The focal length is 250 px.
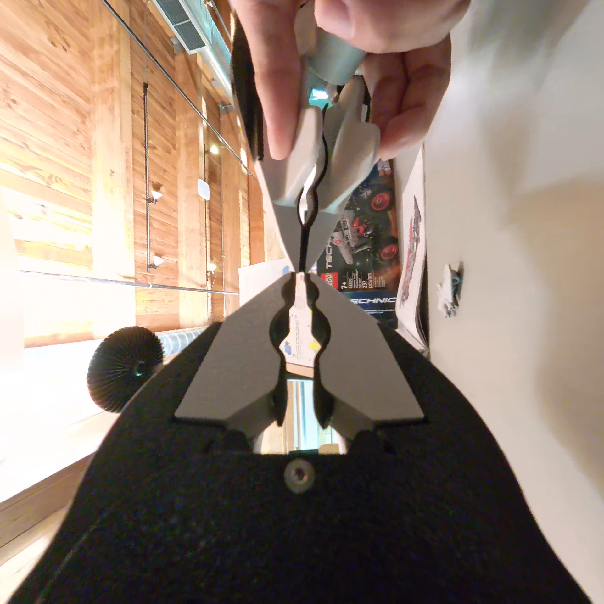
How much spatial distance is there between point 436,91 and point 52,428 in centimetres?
259.5

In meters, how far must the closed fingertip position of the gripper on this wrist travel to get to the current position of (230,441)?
0.106

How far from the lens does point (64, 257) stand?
7.667ft

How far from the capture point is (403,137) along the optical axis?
121 millimetres

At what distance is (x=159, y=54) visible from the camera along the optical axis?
3.572 meters

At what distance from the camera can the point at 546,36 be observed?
8.0 cm

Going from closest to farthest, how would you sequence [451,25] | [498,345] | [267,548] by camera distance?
[267,548], [451,25], [498,345]

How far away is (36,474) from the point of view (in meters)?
1.530

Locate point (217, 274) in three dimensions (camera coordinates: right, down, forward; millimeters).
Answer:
(-1603, -520, 4791)

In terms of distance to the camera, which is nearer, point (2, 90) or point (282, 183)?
point (282, 183)

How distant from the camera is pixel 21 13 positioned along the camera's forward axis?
2.113 metres

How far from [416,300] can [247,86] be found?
0.690ft

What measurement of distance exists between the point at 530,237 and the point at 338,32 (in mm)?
100

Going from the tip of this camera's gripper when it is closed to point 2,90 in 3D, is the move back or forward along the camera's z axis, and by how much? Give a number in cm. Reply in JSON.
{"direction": "forward", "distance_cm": 182.2}

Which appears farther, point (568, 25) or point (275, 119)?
point (275, 119)

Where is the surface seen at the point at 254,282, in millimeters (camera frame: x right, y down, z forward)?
(-147, -61, 789)

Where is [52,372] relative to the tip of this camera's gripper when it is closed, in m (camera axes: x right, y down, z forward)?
(-1.541, 0.448, 1.410)

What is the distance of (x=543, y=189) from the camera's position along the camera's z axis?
0.084 metres

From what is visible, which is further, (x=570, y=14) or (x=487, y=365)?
(x=487, y=365)

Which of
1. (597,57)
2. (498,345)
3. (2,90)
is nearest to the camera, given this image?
(597,57)

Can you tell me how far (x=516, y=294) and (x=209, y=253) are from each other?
16.117 feet

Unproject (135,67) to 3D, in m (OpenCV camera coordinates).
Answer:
(-2.092, -2.939, 3.176)

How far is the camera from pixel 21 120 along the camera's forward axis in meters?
2.075

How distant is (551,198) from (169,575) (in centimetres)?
13.1

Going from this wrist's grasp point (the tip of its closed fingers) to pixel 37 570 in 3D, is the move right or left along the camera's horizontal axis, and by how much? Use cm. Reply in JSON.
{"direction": "left", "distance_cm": 4.4}

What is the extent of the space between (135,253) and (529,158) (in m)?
3.714

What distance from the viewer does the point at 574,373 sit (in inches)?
2.90
